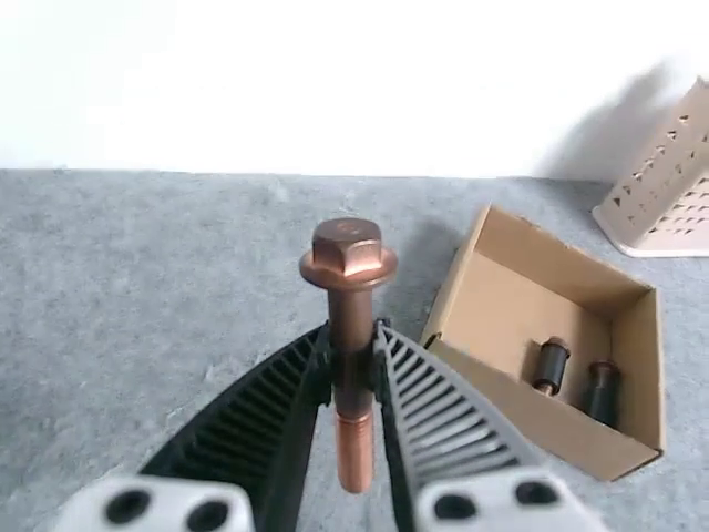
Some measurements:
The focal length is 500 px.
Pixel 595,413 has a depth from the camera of 34.2 centimetres.
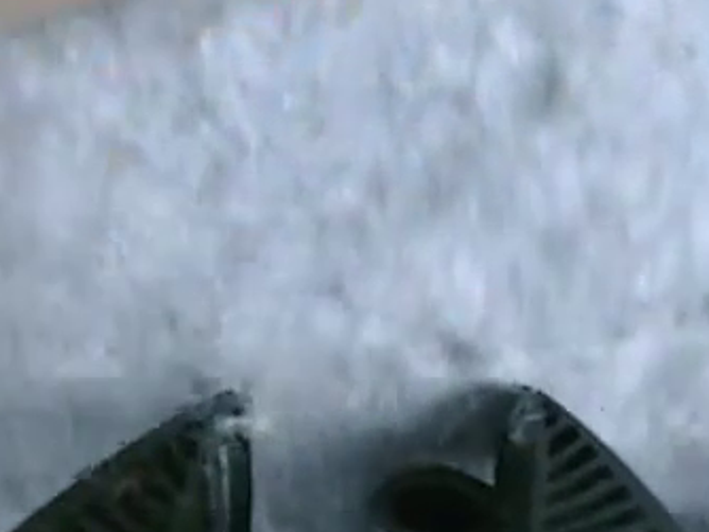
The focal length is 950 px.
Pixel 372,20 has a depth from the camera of 10.7 centimetres.
